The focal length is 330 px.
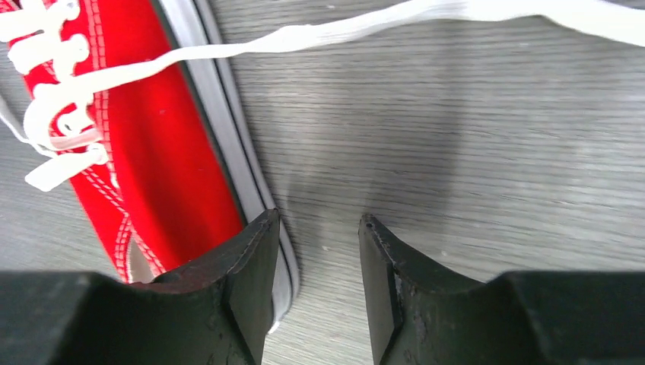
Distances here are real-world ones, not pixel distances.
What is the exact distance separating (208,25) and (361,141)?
8.5 centimetres

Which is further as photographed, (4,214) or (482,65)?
(4,214)

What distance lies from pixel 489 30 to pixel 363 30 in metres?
0.044

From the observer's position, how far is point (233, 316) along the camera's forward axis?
7.2 cm

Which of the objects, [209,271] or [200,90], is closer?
[209,271]

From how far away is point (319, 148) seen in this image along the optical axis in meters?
0.150

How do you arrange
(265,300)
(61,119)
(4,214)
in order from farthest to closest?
(4,214), (61,119), (265,300)

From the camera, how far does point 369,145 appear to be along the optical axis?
140 mm

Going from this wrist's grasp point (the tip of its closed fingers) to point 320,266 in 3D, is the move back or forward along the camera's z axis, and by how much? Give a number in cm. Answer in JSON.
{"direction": "forward", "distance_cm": 2.2}

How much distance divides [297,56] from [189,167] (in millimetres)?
69

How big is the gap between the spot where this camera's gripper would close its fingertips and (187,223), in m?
0.060

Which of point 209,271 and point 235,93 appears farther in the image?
point 235,93

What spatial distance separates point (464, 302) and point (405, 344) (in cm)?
2.7

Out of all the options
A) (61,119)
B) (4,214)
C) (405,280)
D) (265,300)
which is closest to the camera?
(405,280)

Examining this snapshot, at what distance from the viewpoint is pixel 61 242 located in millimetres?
271

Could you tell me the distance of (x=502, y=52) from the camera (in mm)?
111

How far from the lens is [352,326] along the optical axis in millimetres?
175

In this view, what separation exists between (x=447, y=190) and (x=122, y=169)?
5.39 inches

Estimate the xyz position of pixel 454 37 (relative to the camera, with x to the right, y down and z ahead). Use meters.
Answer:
(0.046, -0.051, 0.115)

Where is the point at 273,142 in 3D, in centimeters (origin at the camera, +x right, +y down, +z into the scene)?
(-2.4, -2.0, 15.8)

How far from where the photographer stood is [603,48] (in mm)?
100

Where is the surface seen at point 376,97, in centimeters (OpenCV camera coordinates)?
(2.1, -3.5, 13.2)

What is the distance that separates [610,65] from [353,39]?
84mm

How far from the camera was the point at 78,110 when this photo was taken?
135 millimetres

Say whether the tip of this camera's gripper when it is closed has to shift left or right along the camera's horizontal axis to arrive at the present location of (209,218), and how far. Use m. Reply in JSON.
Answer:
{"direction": "left", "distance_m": 0.051}

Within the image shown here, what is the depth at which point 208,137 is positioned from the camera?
150mm

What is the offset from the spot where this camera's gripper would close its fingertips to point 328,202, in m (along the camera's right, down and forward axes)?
(0.005, -0.008, 0.007)
